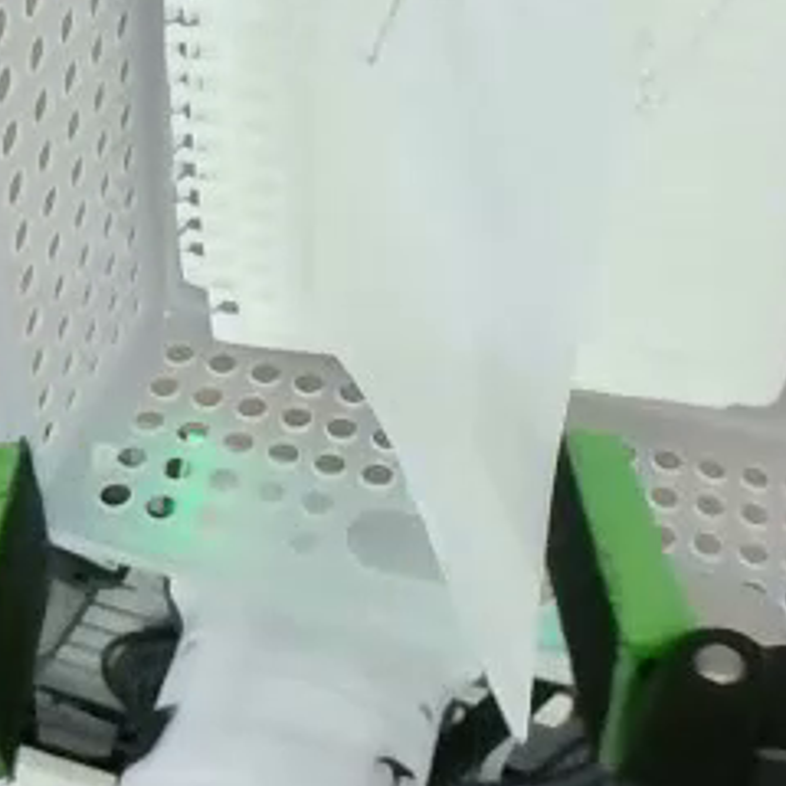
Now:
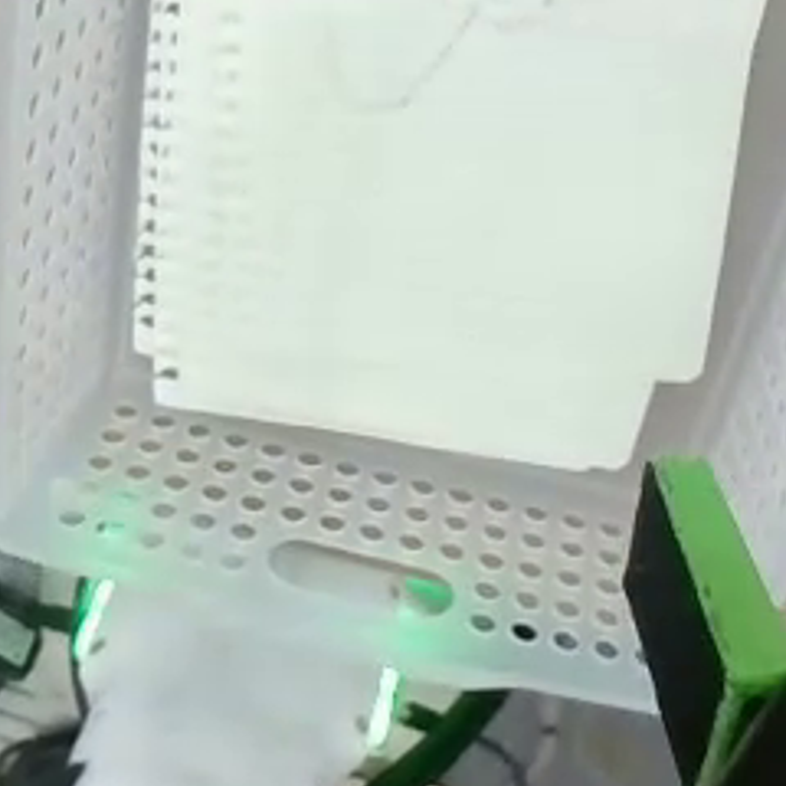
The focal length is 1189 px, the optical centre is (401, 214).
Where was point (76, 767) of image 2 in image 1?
[166, 712]
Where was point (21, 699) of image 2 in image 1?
[123, 593]
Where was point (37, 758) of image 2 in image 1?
[144, 651]
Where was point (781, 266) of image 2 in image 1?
out of view
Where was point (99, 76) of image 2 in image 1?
out of view
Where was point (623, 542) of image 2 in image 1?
[772, 492]
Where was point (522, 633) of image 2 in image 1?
hidden
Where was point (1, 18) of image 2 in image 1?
out of view
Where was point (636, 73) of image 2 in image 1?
out of view
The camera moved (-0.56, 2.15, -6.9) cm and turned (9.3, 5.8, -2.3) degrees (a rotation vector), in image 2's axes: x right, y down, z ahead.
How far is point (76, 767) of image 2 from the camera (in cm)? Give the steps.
Match in image 1: (166, 712)
Lens distortion: too large to triangulate
Depth by eye ≈ 43.6 cm
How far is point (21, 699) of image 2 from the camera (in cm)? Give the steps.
Match in image 1: (123, 593)
Lens distortion: too large to triangulate
Depth by eye ≈ 65.2 cm
